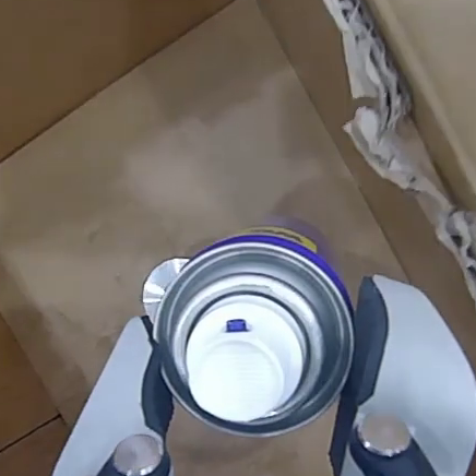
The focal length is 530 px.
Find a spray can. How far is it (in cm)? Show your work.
Location: (250, 320)
Edges: (162, 365), (350, 302)
Size in the image = sqrt((350 - 162)^2 + (365 - 302)^2) = 198 px
True size ≈ 4.1 cm
Distance from the camera = focal length * true size / size in the image = 530 * 4.1 / 198 = 11.0 cm
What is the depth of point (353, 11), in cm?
12.6
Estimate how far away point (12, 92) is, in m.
0.246
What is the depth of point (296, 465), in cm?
30.6
